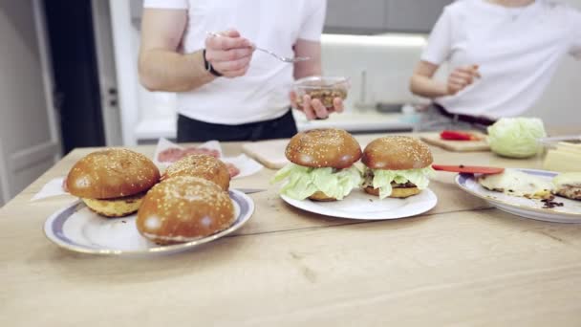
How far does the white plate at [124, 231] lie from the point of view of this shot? 49.9 cm.
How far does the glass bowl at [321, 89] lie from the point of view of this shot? 88.4 cm.
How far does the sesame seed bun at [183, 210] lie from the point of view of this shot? 44.9 cm.
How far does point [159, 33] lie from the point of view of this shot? 90.3 cm.
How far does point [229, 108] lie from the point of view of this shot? 102.8 cm.
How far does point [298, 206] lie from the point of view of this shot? 58.1 cm.
